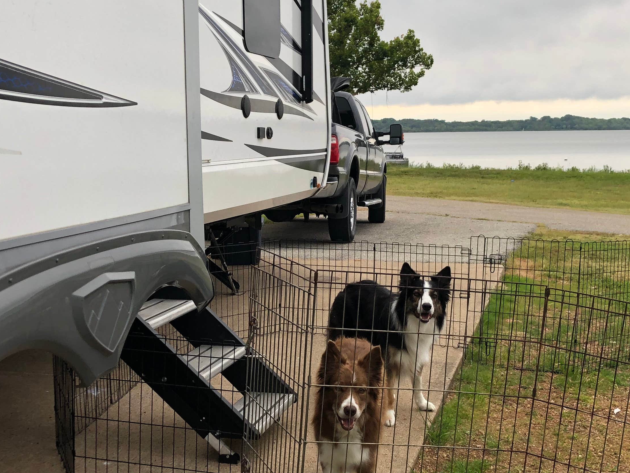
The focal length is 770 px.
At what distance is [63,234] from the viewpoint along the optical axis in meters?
2.68

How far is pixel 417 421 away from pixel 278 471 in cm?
143

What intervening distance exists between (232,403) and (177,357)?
77 centimetres

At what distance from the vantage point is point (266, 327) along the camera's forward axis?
443 centimetres

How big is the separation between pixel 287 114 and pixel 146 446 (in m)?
3.40

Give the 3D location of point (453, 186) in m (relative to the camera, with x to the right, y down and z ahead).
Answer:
(4.91, -1.74, 27.50)

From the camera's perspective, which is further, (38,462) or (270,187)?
(270,187)

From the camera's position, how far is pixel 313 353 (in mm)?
6200

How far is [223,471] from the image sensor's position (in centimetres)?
430

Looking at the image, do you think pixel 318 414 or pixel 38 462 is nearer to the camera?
pixel 318 414

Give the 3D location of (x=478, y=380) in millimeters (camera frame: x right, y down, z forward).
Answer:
(1306, 1157, 6100)

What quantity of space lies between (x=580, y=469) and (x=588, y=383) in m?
2.00

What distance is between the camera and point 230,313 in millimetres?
7555

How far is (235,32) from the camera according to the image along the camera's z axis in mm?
5681

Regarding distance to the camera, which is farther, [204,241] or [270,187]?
[270,187]

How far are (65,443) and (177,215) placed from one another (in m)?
1.60

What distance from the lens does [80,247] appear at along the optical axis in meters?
2.75

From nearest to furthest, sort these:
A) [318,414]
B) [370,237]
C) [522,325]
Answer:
[318,414] < [522,325] < [370,237]

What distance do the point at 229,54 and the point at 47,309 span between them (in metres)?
3.33

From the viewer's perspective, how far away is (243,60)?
576 cm

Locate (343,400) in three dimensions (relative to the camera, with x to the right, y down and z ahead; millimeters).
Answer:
(129, 738, 3407)

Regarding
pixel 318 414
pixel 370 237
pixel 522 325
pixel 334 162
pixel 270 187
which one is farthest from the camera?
pixel 370 237

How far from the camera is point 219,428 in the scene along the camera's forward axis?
14.4 ft
